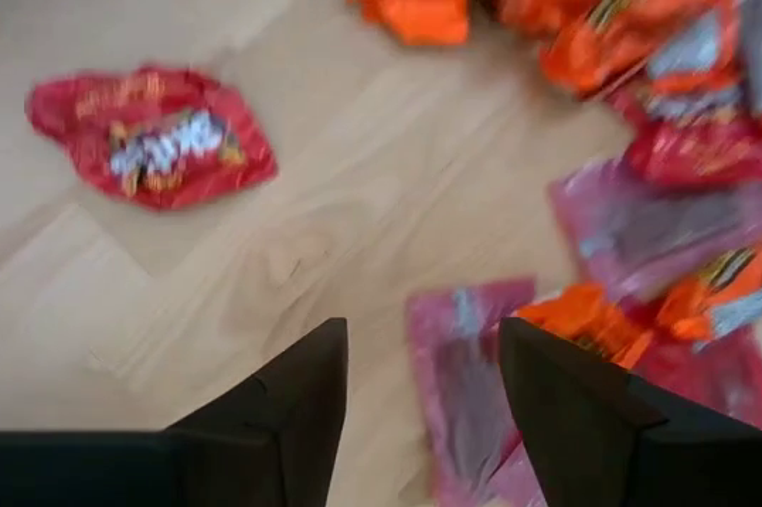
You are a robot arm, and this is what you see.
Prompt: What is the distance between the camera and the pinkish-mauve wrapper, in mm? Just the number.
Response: 209

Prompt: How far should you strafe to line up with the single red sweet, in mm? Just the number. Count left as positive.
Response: 96

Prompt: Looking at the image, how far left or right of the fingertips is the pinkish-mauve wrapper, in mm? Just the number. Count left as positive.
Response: -25

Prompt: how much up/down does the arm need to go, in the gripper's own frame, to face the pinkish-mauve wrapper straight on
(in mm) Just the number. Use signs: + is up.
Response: -68

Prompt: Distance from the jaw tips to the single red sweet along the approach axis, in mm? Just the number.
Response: 84

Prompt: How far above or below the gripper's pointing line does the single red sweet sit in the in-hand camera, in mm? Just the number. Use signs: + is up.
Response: 41

